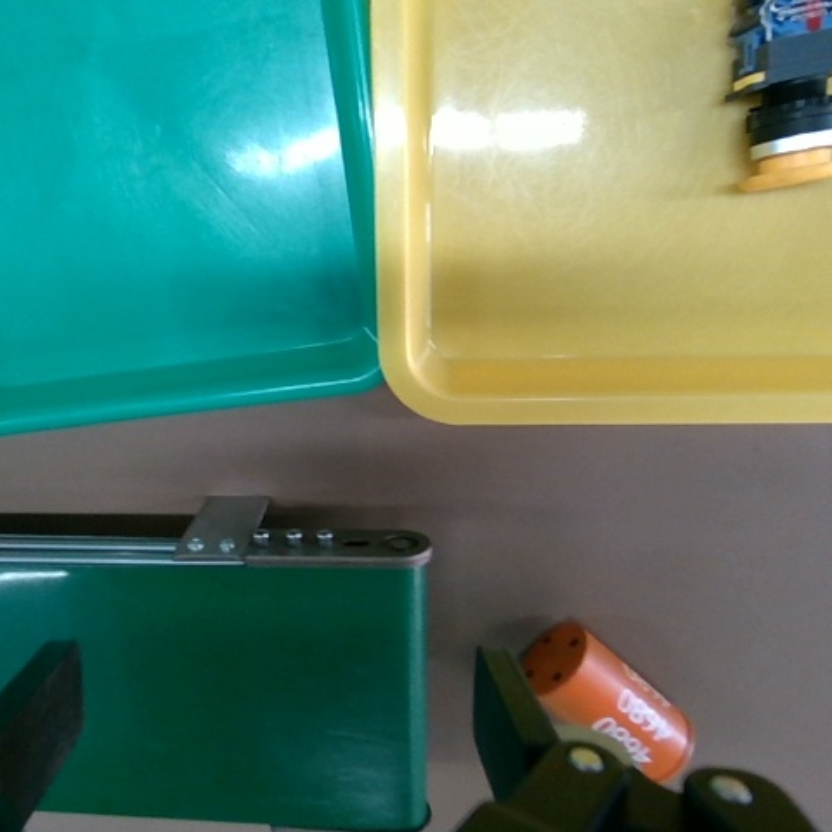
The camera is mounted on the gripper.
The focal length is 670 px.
1. Gripper needs to face the yellow tray at x=579, y=273. What's the shift across and up/down? Answer in a sentence.
In the wrist camera view, aligning the jaws with the yellow tray at x=579, y=273 takes a move of 12.8 centimetres right and 11.0 centimetres up.
2. What's the along-axis gap between the gripper tips and the yellow tray at x=579, y=273? Answer in a sentence.
The gripper's remaining advance to be level with the yellow tray at x=579, y=273 is 15.8 centimetres.
